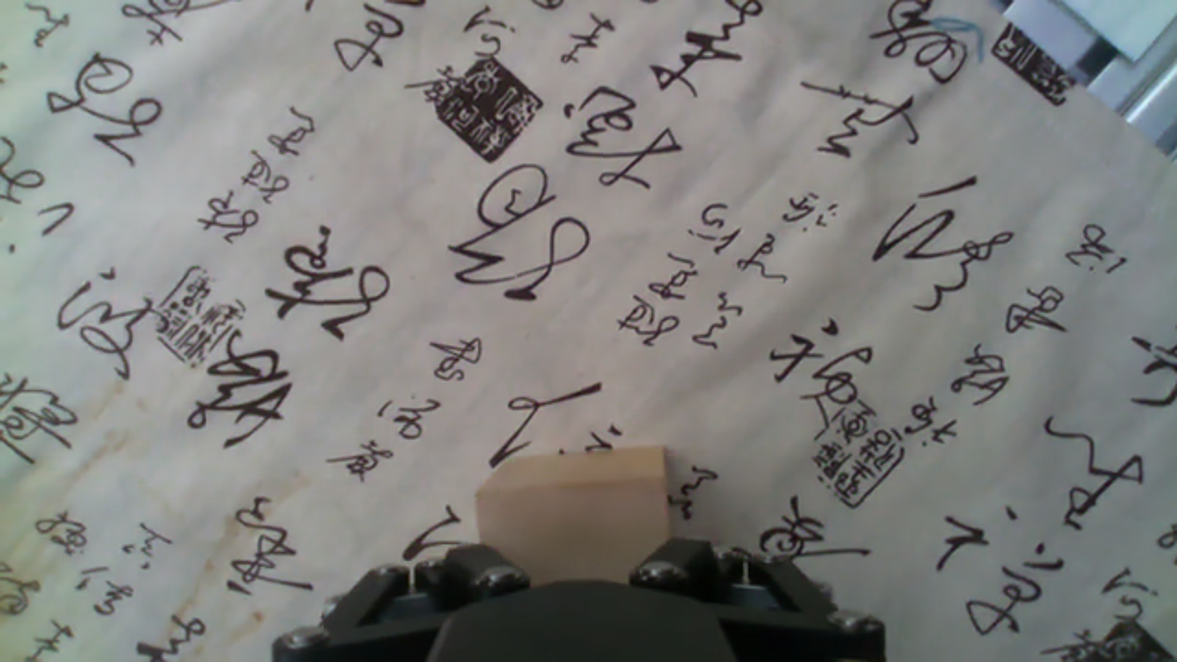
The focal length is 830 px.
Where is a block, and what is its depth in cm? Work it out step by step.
Position in the image: (574, 515)
Opposite edges: (479, 526), (668, 511)
Size in pixels = sqrt((668 - 479)**2 + (526 - 511)**2) = 190 px
Real size ~ 5.1 cm
Depth = focal length * real size / size in pixels = 830 * 5.1 / 190 = 22.3 cm
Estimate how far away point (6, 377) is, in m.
0.32
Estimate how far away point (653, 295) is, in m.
0.30
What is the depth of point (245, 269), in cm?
31.2
